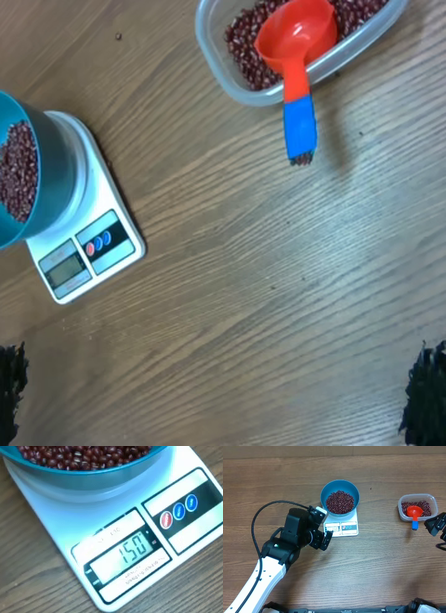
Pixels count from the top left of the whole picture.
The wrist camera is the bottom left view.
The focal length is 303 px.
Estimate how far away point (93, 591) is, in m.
0.243
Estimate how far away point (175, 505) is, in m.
0.267
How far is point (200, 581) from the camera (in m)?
0.268
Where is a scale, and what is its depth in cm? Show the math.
Location: (134, 548)
Opposite edges: (54, 539), (191, 449)
Span in pixels = sqrt((191 - 54)^2 + (539 - 449)^2) = 164 px
True span ≈ 15.0 cm
Distance = focal length * true span / span in pixels = 303 * 15.0 / 164 = 27.7 cm
